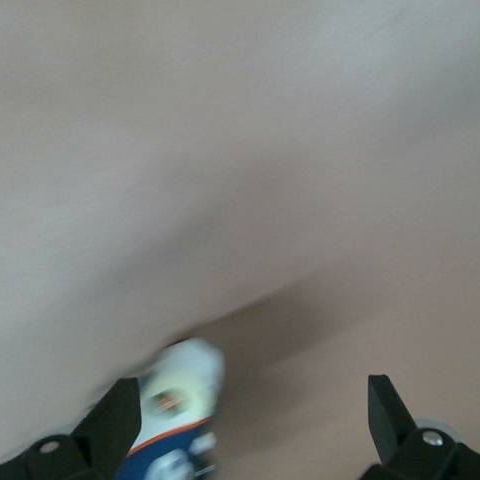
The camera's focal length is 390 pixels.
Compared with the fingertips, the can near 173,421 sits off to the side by 7.7 centimeters left.
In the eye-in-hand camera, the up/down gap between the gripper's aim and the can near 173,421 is 10.8 centimeters down.
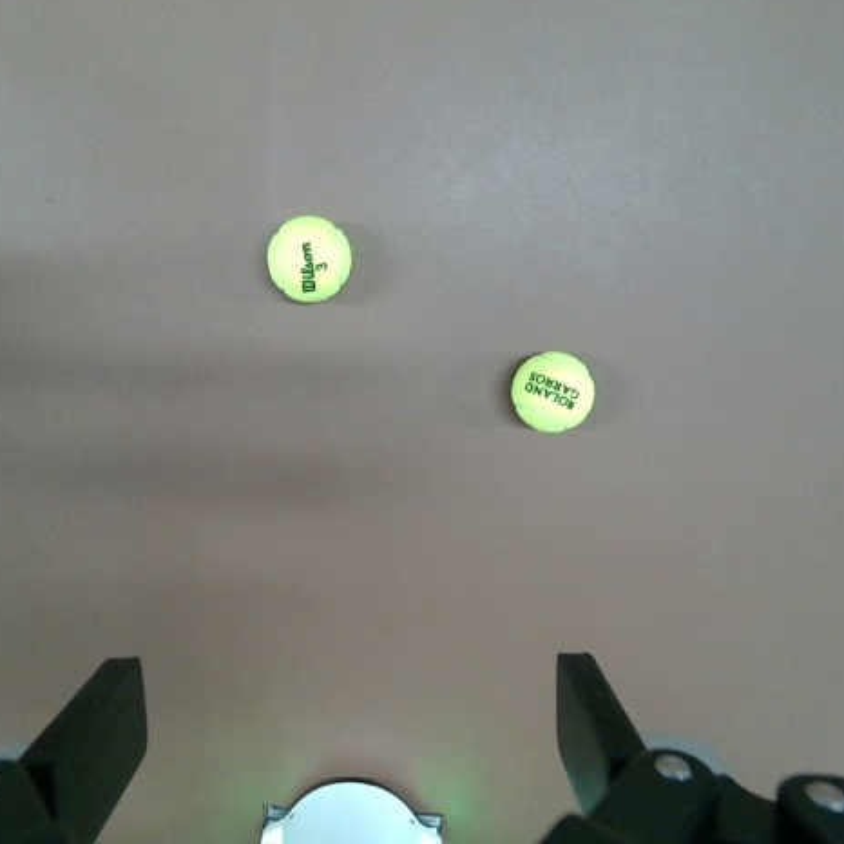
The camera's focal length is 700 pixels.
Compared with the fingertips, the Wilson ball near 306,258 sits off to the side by 5.6 centimeters left.
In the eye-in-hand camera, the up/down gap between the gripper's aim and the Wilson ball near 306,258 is 13.5 centimeters up.
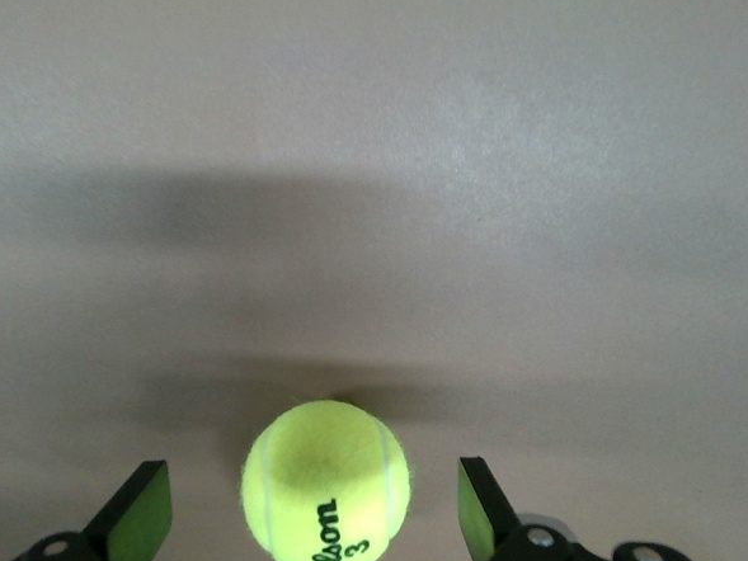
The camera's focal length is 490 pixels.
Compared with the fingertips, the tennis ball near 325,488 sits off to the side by 0.3 centimeters right.
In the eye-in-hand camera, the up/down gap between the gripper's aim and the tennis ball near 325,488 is 1.2 centimeters down.
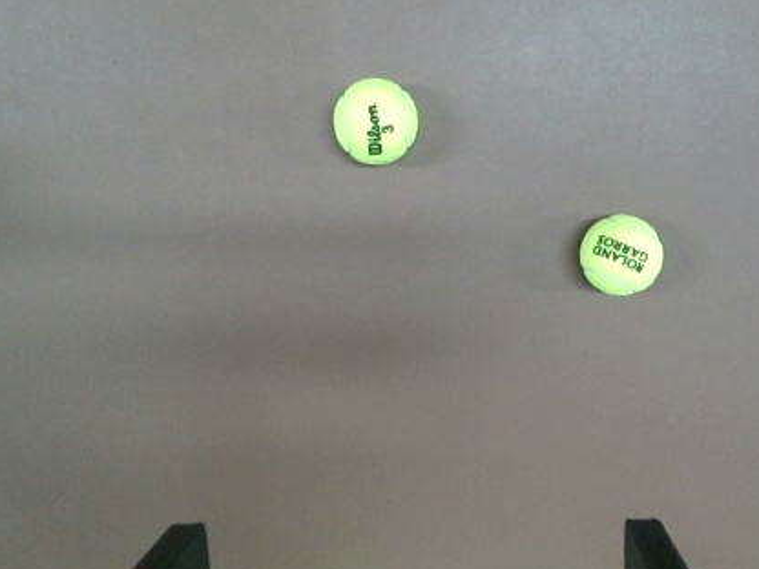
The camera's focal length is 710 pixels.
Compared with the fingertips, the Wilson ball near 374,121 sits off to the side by 5.5 centimeters left.
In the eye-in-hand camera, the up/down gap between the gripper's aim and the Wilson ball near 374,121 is 13.5 centimeters up.
